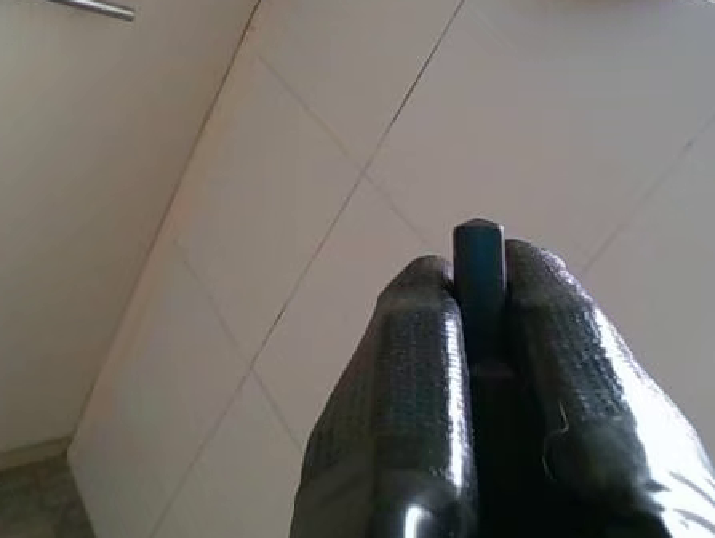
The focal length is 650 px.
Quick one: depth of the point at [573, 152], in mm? Approx. 387 mm
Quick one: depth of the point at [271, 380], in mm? Approx. 622 mm
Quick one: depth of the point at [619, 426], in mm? Approx. 58 mm
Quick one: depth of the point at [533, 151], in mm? Approx. 407 mm
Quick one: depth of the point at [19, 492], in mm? Approx. 963 mm
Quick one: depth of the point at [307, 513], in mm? Approx. 65 mm
